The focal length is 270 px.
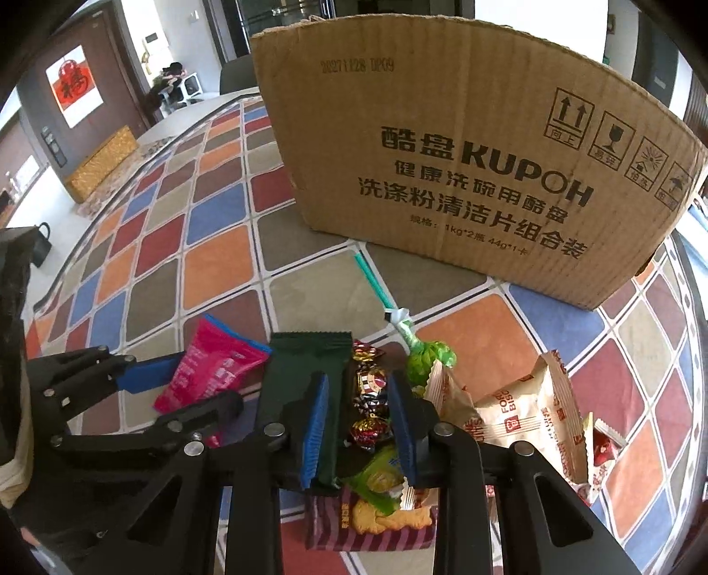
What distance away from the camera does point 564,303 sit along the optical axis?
0.15 meters

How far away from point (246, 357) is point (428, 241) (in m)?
0.13

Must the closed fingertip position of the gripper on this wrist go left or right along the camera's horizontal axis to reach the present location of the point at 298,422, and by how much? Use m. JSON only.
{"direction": "left", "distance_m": 0.020}

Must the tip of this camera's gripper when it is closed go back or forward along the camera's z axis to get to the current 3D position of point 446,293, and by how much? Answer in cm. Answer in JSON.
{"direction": "forward", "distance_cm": 3.7}

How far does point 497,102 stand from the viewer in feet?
0.23

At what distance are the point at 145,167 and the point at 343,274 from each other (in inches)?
21.13

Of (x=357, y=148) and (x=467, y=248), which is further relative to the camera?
(x=467, y=248)

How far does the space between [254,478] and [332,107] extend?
0.14 meters

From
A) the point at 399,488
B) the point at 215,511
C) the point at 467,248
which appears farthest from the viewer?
the point at 467,248

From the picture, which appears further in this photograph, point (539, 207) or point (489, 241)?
point (489, 241)

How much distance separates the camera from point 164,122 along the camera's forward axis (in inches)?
24.19

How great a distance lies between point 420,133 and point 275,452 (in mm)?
132

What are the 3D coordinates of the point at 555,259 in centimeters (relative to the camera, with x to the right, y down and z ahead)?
(11.2, -2.6, 12.4)

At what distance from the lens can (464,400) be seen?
0.322 feet

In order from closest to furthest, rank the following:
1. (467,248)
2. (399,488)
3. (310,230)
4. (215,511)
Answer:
(215,511) → (399,488) → (467,248) → (310,230)

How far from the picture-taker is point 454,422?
0.09 meters

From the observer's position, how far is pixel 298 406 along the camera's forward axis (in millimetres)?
88

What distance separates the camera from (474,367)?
0.14 m

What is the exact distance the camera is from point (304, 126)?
11.7 centimetres

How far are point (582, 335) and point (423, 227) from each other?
13.4 centimetres

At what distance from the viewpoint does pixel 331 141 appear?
0.12 metres

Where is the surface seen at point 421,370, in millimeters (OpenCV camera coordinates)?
(30, 31, 123)

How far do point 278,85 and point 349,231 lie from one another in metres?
0.11

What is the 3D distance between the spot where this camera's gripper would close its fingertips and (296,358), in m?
0.04

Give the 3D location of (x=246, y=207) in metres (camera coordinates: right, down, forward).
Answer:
(-0.107, -0.093, 0.234)

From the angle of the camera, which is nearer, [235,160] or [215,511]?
[215,511]

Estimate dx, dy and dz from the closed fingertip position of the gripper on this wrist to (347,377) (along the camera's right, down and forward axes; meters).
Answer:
(-0.006, 0.001, 0.007)
